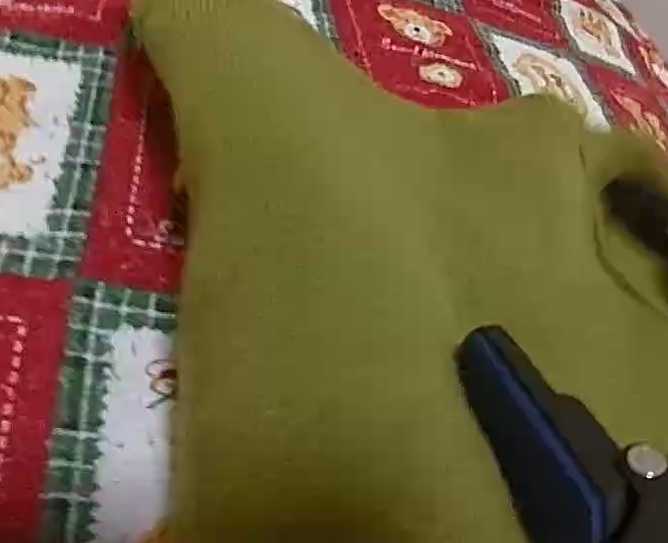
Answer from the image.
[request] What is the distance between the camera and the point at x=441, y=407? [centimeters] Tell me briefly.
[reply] About 11.1 centimeters.
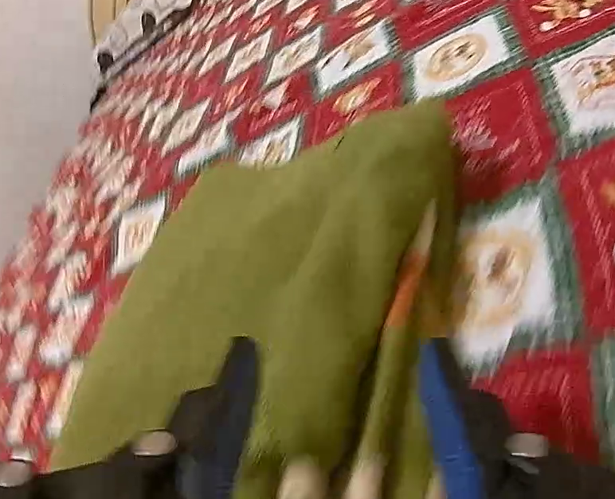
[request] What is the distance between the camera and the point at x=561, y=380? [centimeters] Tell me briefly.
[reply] About 15.5 centimeters.
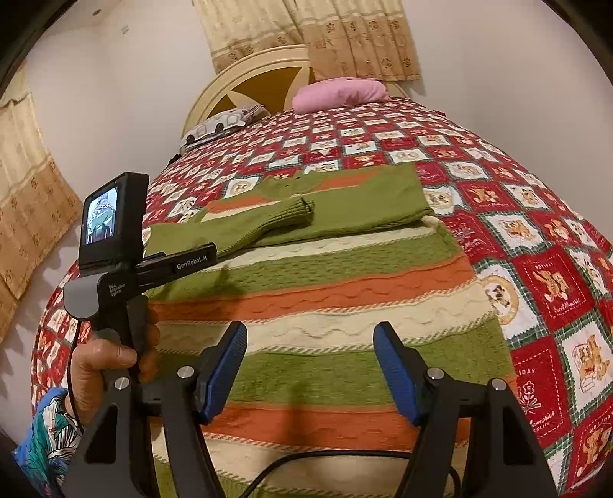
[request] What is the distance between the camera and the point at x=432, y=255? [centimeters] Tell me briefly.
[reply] About 21.4 centimeters.
